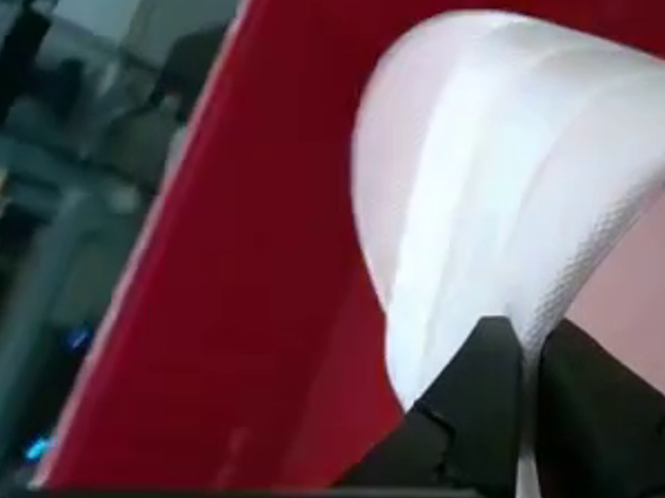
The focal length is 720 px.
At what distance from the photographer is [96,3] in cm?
447.5

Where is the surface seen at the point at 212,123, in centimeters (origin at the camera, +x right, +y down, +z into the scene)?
(-9.5, -10.3, 60.9)

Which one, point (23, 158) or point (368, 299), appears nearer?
point (368, 299)

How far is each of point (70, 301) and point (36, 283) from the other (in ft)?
0.51

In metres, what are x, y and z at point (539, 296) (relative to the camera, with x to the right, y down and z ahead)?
(0.027, 0.006, 0.090)

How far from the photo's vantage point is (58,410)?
3.00 meters

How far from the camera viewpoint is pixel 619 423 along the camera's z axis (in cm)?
6.8

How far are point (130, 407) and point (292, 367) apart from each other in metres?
0.15

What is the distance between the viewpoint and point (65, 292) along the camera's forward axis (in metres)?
3.24

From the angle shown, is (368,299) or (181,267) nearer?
(181,267)

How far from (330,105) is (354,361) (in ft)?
0.77

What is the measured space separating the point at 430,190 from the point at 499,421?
0.07 metres

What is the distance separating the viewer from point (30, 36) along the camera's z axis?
321.6 cm

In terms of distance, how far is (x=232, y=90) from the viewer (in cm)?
61.4

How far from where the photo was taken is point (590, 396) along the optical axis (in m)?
0.07

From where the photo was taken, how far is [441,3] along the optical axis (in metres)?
0.61

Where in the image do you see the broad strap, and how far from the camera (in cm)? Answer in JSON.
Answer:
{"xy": [483, 292], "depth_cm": 10.5}

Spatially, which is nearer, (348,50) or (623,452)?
(623,452)
